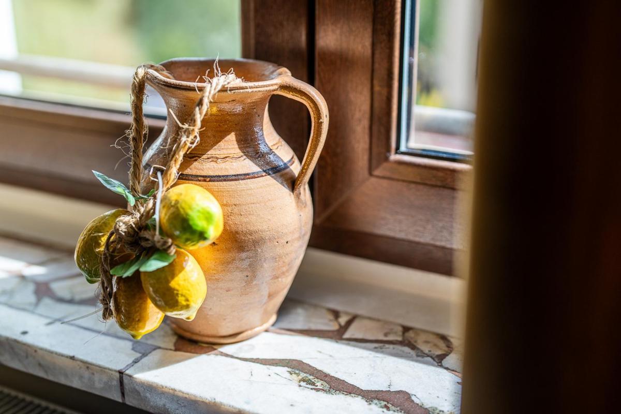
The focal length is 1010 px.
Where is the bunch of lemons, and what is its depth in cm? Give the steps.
Location: (156, 268)
Endpoints: (114, 313), (211, 195)
Size in pixels = sqrt((211 - 114)^2 + (313 - 195)^2) = 153 px
Actual size: about 12.3 cm
Depth = focal length * actual size / size in pixels = 1010 * 12.3 / 153 = 81.2 cm
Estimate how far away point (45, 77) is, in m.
1.239
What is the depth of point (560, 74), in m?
0.662
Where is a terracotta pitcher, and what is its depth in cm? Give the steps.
Location: (242, 190)
Endpoints: (237, 61), (249, 337)
Size in pixels = sqrt((249 - 237)^2 + (337 - 61)^2) = 276 px
Actual size: about 24.4 cm
Depth = focal length * actual size / size in pixels = 1010 * 24.4 / 276 = 89.3 cm
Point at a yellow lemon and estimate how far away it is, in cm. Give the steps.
Location: (177, 286)
Endpoints: (177, 249), (178, 317)
Size in pixels = sqrt((178 - 177)^2 + (317 - 249)^2) = 68 px
Actual size: about 5.5 cm
Depth = focal length * actual size / size in pixels = 1010 * 5.5 / 68 = 81.7 cm
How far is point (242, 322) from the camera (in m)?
0.949
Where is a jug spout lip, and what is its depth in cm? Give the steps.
Location: (206, 66)
Endpoints: (146, 72), (291, 74)
Size in pixels = sqrt((291 - 146)^2 + (74 - 72)^2) = 145 px
Actual size: about 13.5 cm
Depth = focal length * actual size / size in pixels = 1010 * 13.5 / 145 = 94.0 cm
